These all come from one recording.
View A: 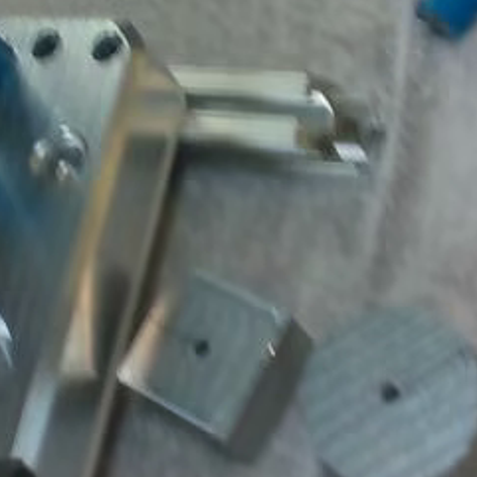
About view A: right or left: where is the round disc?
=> right
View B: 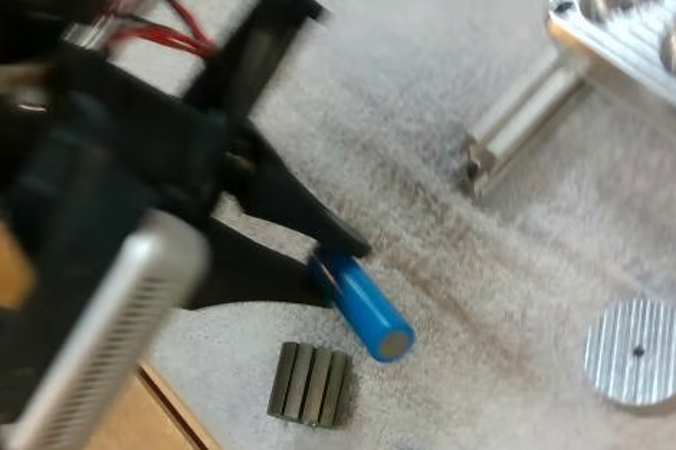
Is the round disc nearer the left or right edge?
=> right
